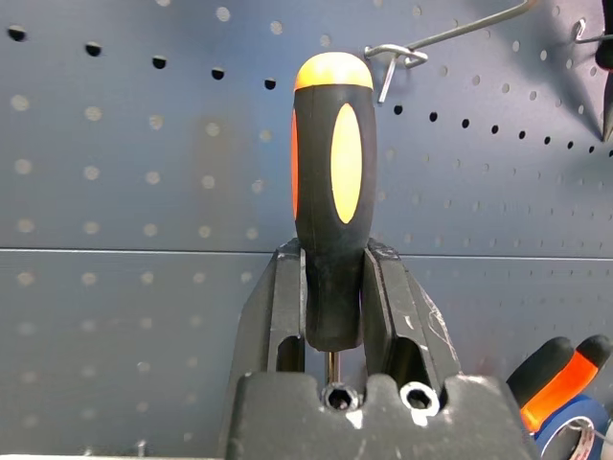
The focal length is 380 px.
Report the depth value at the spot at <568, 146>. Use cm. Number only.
27.1
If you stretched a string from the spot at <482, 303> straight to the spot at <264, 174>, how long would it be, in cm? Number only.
19.2
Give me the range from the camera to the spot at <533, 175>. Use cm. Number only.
26.1
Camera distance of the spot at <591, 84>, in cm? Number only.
26.1
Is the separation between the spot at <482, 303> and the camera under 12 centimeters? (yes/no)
No
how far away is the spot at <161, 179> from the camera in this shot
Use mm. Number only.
171
